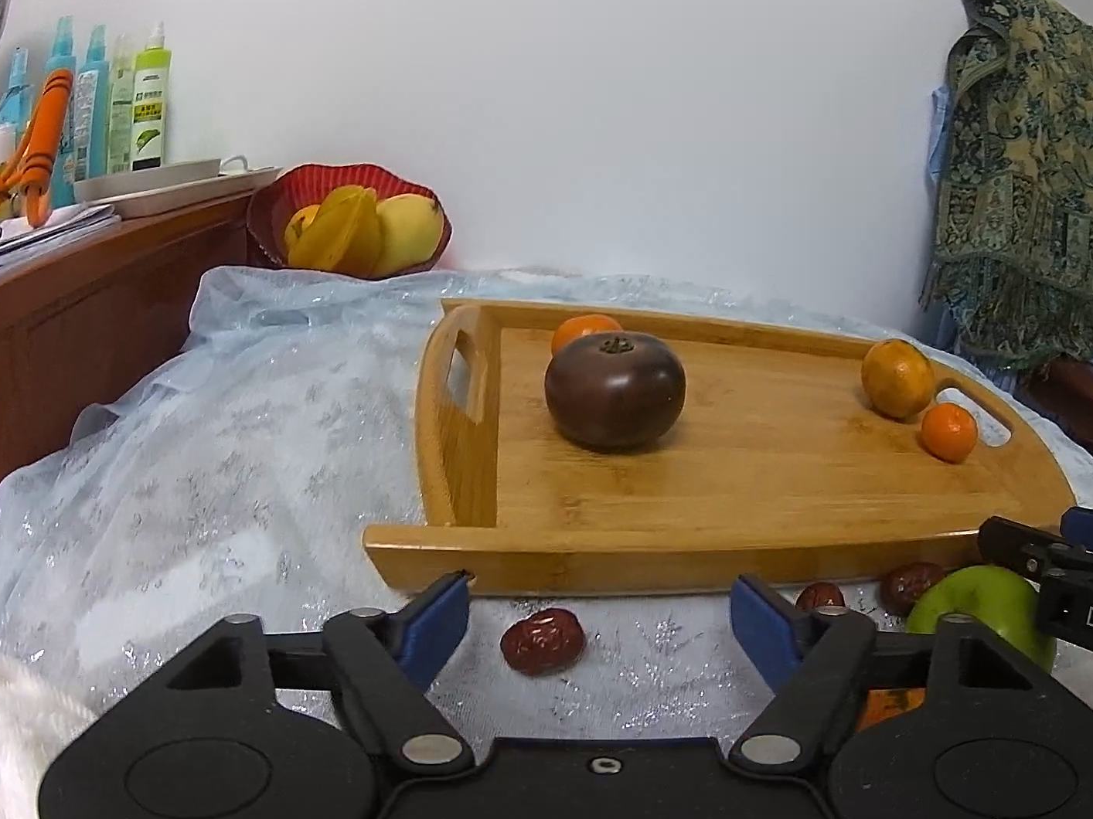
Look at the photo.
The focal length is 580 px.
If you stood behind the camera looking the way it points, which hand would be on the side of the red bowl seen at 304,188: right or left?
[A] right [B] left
[B] left

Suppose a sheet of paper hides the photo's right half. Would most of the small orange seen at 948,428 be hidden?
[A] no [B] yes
[B] yes

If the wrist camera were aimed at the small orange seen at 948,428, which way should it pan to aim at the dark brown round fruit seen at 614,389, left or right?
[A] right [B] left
[B] left

